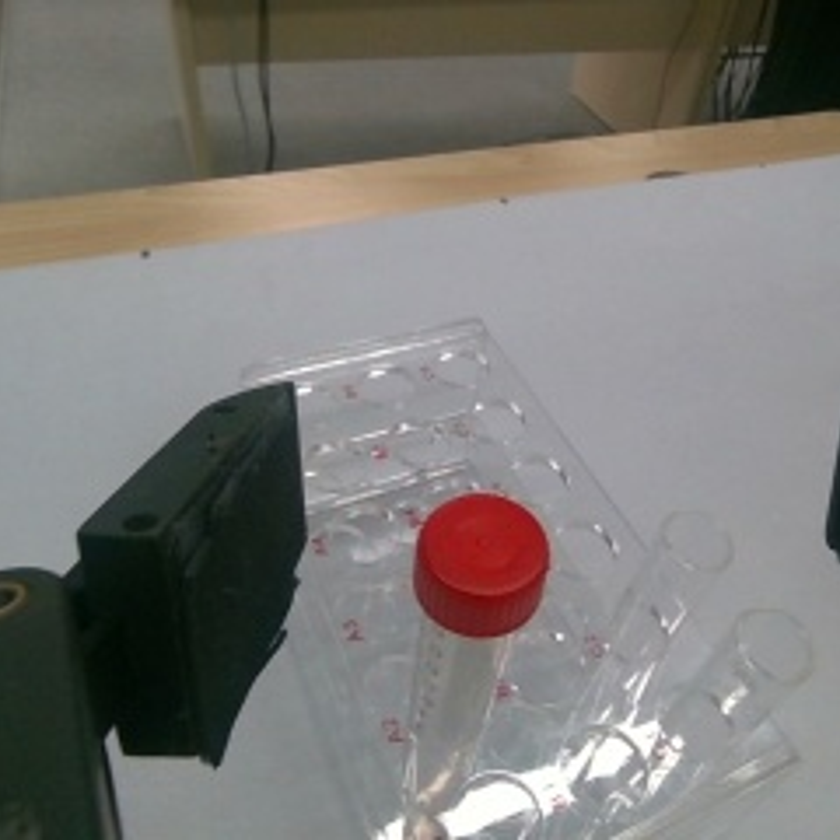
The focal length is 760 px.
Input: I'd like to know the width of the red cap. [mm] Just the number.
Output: 20
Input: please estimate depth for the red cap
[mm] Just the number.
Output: 115
